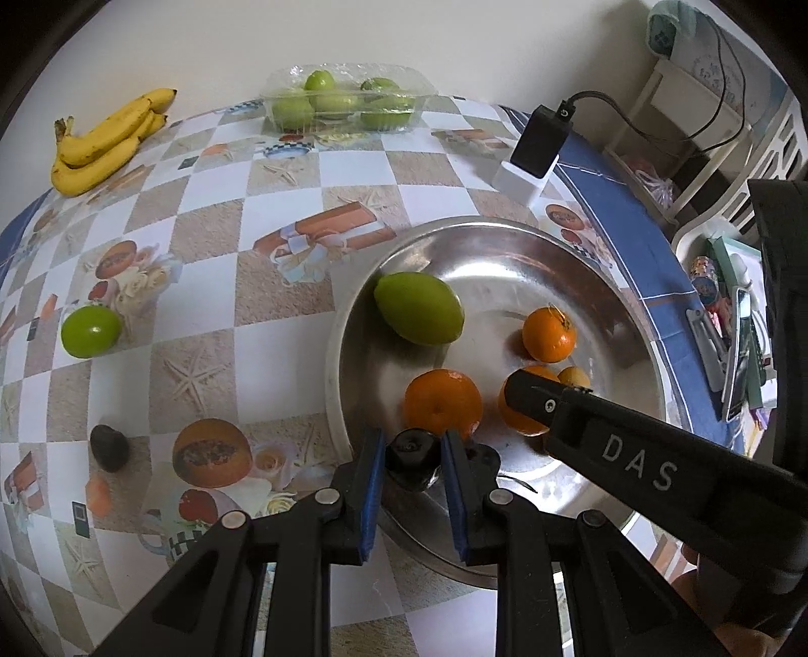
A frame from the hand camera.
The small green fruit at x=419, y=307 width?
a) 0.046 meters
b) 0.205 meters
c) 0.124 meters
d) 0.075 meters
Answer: a
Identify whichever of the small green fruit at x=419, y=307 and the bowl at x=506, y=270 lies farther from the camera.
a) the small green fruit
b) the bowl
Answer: b
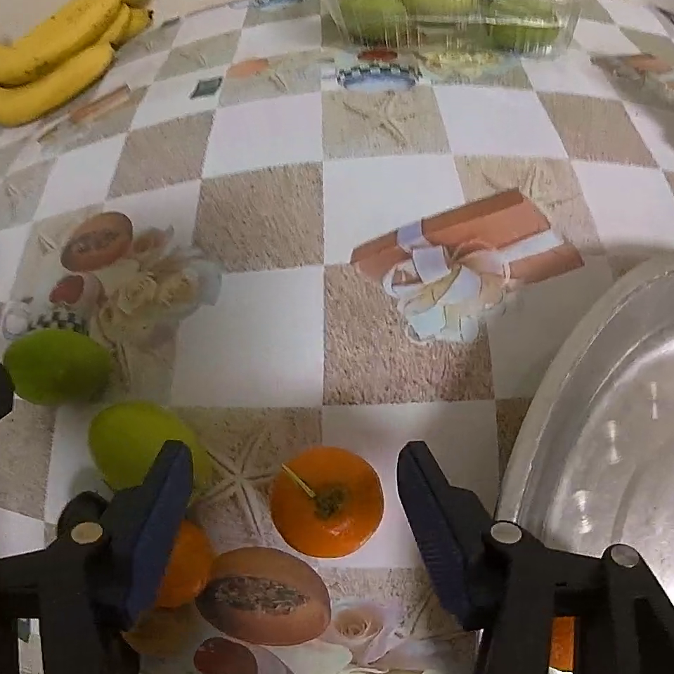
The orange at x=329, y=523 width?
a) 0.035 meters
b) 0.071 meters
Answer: a
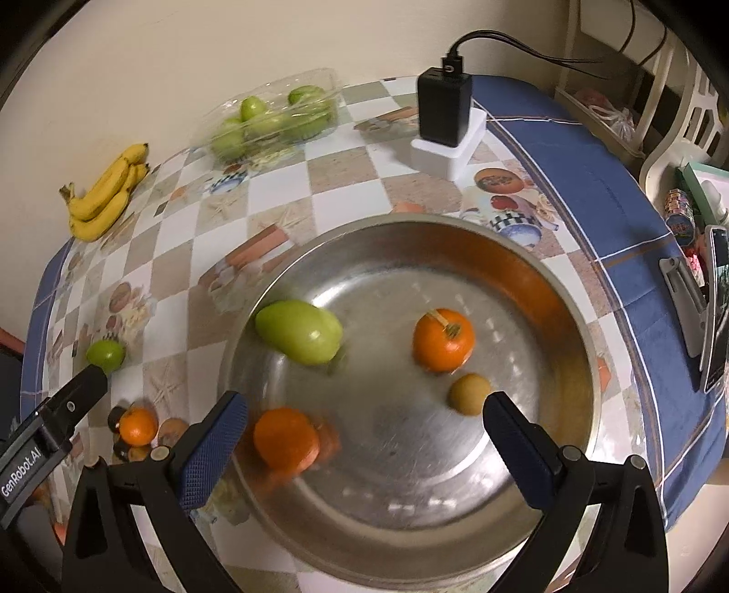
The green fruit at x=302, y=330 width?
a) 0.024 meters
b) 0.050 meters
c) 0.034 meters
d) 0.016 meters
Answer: c
